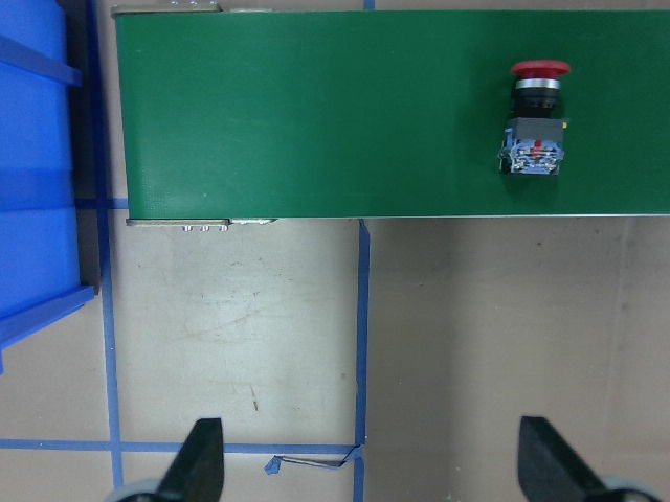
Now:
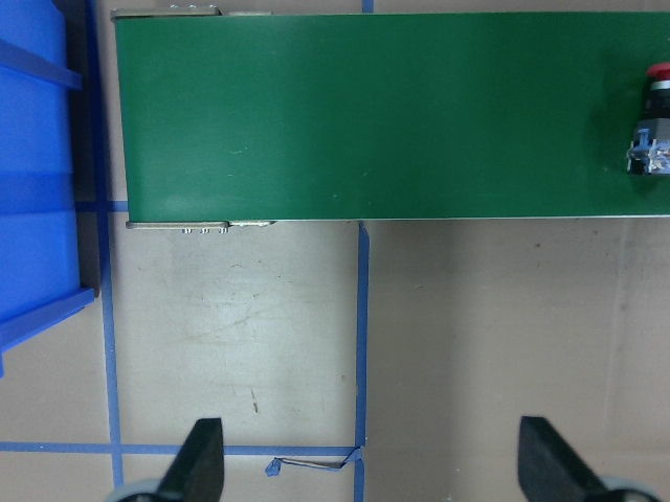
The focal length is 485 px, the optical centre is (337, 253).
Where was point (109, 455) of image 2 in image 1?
[108, 453]
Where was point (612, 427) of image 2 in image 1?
[613, 426]
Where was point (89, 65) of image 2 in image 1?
[89, 62]
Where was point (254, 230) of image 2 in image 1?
[255, 228]
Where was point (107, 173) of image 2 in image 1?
[107, 170]
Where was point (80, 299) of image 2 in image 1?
[79, 297]
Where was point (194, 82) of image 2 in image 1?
[194, 79]
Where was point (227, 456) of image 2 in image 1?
[227, 454]
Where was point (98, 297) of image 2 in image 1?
[98, 294]
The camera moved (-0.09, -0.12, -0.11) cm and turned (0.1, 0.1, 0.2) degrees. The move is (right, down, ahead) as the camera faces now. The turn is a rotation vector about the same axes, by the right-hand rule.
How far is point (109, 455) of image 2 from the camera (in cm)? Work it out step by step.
In image 1: (108, 453)
Lens distortion: small
With the camera's turn undone = (108, 453) rotated by (-0.1, -0.1, -0.2) degrees = (108, 455)
Parallax in x = 108 − 109 = -1 px, too small to triangulate
Depth ≈ 48.2 cm
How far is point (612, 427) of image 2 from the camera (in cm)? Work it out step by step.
In image 1: (613, 426)
Lens distortion: small
With the camera's turn undone = (613, 426) rotated by (-0.1, -0.1, -0.2) degrees = (613, 426)
Parallax in x = 613 − 612 = 1 px, too small to triangulate
Depth ≈ 47.6 cm
